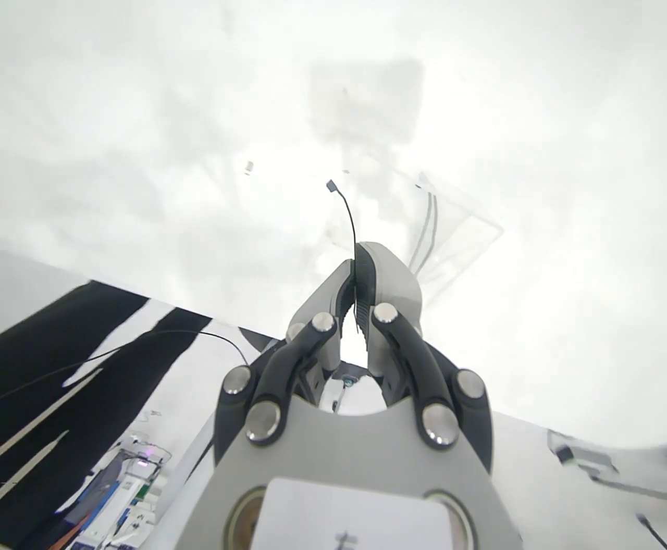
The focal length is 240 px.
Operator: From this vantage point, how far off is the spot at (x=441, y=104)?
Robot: around 5.4 in
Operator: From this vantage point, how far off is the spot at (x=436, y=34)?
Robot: around 4.8 in
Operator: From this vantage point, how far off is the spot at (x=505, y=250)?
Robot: around 7.0 in
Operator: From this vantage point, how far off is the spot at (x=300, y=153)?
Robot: around 6.6 in
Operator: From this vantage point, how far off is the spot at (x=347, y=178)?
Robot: around 6.8 in
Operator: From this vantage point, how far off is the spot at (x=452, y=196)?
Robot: around 6.5 in
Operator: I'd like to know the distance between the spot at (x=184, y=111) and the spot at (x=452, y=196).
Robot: around 7.9 in
